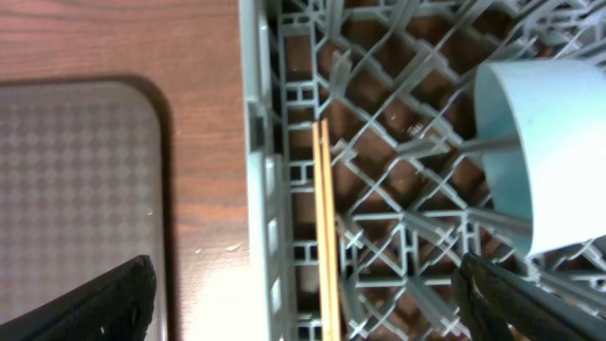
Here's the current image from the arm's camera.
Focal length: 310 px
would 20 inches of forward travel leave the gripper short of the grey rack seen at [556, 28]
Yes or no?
no
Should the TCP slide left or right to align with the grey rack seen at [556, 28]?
Compared with the jaws, the grey rack seen at [556, 28] is off to the right.
